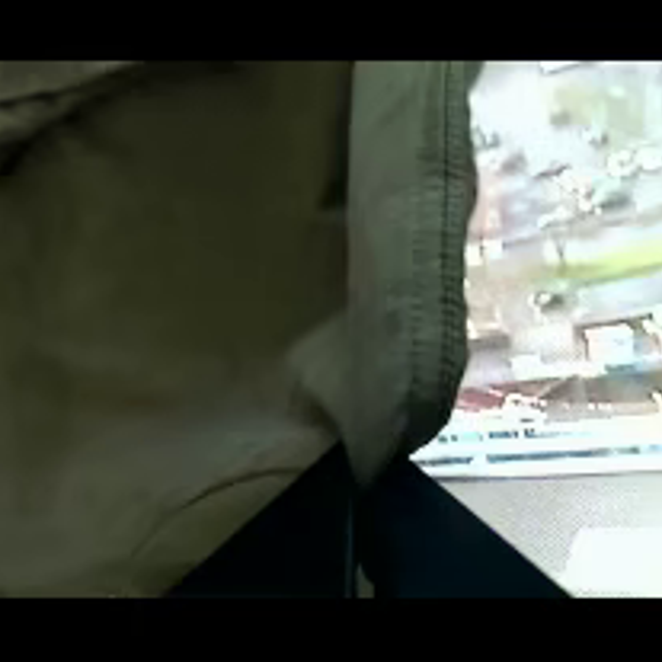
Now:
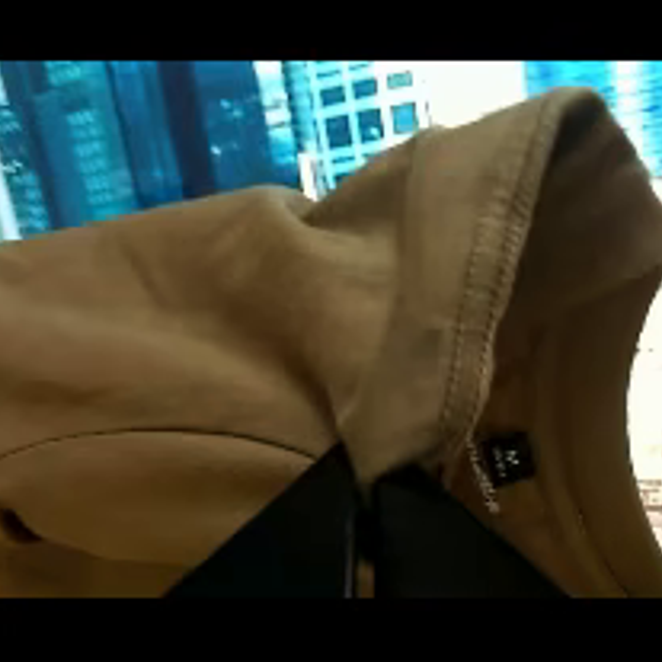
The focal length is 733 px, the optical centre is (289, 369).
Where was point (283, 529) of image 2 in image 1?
on the gripper
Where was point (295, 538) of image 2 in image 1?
on the gripper
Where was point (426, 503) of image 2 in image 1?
on the gripper
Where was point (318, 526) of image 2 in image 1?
on the gripper
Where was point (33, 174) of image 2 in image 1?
out of view
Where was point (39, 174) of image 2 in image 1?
out of view
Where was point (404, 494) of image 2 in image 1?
on the gripper
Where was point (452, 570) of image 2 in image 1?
on the gripper
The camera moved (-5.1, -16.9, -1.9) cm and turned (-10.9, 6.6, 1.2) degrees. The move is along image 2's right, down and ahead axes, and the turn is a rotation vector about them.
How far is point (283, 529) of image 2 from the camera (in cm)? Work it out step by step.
Same point in image 1: it moves with the camera, so can't triangulate
Estimated depth ≈ 11.8 cm
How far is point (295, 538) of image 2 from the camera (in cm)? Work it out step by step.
Same point in image 1: it moves with the camera, so can't triangulate
Estimated depth ≈ 11.4 cm
